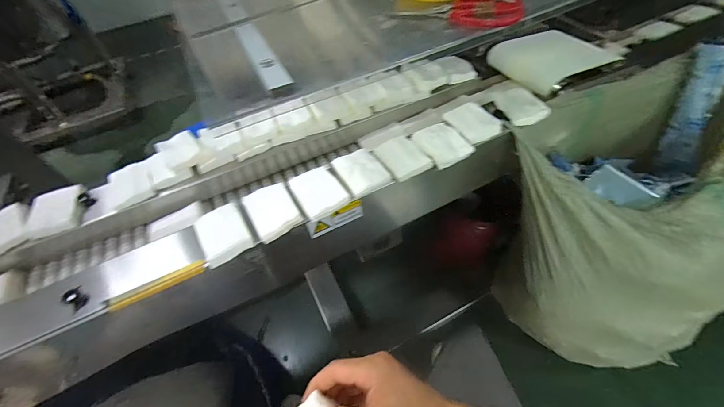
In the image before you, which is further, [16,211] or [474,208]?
[474,208]

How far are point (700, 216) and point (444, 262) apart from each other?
0.787m

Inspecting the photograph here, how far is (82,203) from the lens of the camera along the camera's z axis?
1.938ft

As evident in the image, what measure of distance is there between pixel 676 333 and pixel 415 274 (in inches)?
31.16

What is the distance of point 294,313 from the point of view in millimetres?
1297

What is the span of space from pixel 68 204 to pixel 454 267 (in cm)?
123.5

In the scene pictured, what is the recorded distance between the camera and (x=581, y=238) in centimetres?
70.7

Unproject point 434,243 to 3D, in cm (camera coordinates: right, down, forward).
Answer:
(31.1, 17.0, 133.4)

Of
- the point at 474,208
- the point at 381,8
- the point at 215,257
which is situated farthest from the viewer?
the point at 474,208

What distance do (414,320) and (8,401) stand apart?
113.5cm

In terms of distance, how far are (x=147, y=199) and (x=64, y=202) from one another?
170 millimetres

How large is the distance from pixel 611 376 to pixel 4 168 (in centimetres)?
217.6

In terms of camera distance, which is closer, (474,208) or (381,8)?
(381,8)

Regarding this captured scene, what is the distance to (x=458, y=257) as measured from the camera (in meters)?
1.317

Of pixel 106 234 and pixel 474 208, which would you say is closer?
pixel 106 234

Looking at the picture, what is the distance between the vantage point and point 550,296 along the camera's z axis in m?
0.850

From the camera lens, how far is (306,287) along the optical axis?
1300 mm

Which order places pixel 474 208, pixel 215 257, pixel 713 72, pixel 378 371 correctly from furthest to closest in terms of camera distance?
pixel 474 208, pixel 713 72, pixel 215 257, pixel 378 371

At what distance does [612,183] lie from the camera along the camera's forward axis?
80.5 cm

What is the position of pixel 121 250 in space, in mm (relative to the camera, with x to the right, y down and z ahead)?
(-476, 93, 614)

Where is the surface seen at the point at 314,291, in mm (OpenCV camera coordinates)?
(-192, 358, 1266)

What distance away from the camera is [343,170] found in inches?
22.00

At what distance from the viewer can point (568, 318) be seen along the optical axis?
0.878m
